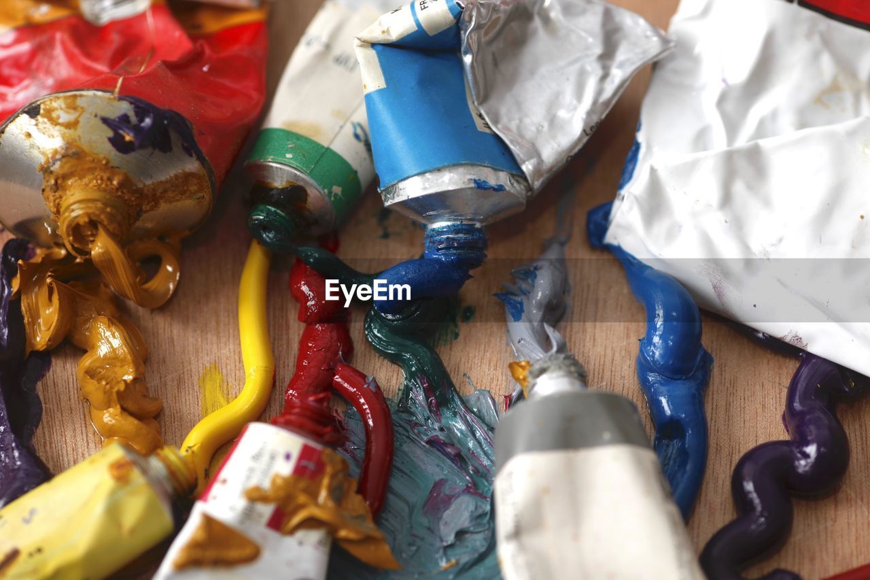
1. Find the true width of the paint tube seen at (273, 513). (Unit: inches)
That'd be about 1.1 in.
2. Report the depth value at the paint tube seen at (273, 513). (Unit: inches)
Estimated at 7.7 in.
